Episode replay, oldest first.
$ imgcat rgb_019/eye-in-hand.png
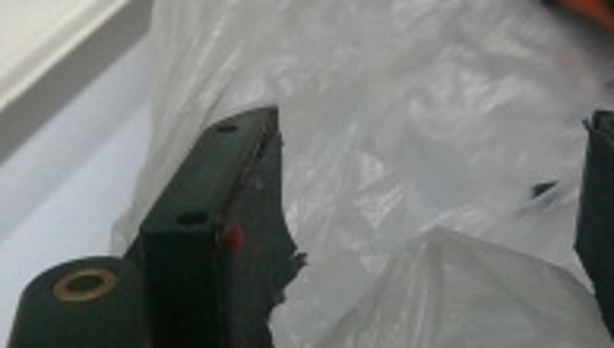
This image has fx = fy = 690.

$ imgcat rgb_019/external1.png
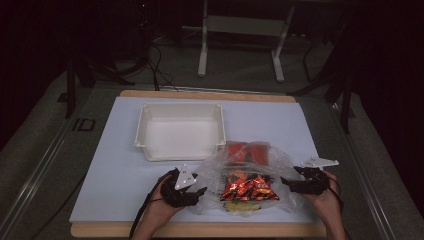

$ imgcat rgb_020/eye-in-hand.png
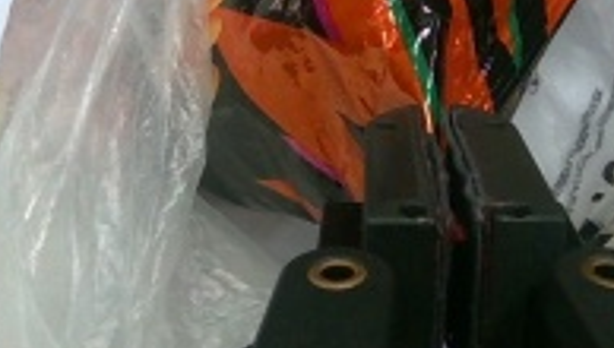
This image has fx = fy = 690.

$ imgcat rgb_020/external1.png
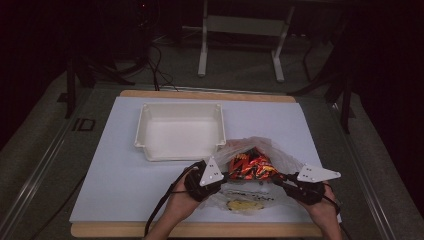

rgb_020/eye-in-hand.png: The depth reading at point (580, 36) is 26.1 cm.
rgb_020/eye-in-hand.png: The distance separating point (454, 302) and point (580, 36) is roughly 20.8 cm.
